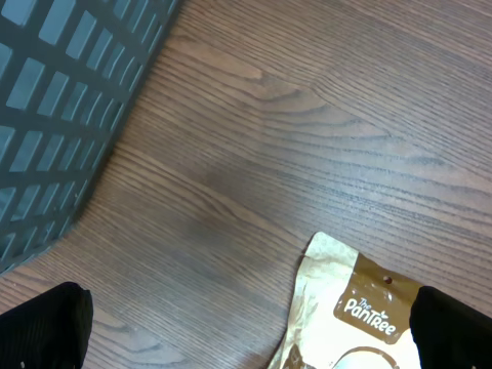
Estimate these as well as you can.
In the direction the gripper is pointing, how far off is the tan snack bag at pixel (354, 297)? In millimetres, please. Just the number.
148
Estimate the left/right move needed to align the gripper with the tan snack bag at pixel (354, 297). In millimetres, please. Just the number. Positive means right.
+96
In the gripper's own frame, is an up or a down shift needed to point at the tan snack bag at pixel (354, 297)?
down
